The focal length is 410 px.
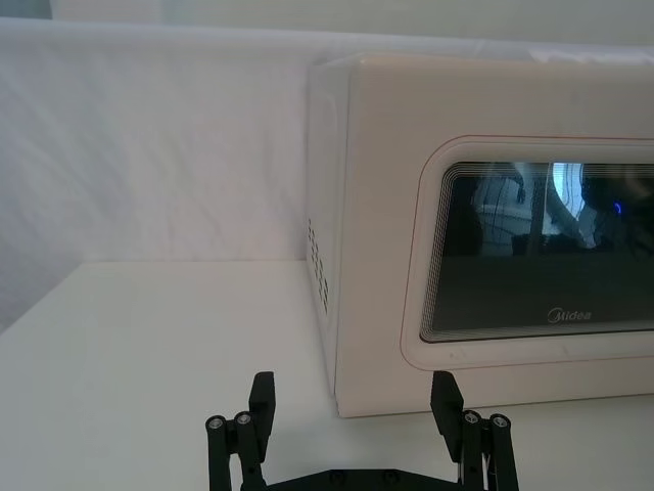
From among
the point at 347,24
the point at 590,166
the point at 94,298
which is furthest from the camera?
the point at 347,24

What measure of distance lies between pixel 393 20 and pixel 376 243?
47.2 cm

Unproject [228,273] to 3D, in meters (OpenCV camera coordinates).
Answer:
(-0.131, 0.036, 0.519)

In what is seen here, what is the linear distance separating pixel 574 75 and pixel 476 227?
0.095 metres

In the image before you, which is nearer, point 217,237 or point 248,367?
point 248,367

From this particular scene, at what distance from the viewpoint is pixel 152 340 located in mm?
386

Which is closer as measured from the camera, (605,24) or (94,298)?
(94,298)

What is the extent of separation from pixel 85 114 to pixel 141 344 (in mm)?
280

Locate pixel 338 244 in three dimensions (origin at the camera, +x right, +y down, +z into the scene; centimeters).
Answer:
(0.5, 0.0, 25.2)

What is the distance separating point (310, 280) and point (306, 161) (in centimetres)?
15.3

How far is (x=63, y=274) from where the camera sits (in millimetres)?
529

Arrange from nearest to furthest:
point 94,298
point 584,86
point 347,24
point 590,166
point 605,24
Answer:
point 584,86
point 590,166
point 94,298
point 347,24
point 605,24

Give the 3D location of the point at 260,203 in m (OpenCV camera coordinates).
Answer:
(-0.092, -0.056, 0.534)

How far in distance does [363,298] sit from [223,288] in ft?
0.913

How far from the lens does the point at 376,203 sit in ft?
0.735

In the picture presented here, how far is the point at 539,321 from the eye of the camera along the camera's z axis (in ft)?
0.934

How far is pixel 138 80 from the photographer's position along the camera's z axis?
0.458 m

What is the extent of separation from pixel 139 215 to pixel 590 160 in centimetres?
48.8

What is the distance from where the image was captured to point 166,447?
276 mm

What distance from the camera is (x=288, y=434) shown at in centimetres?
29.1

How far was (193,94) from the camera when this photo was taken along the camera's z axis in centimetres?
47.1

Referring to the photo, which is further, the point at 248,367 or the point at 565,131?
the point at 248,367

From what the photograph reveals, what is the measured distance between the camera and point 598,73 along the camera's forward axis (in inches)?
8.25
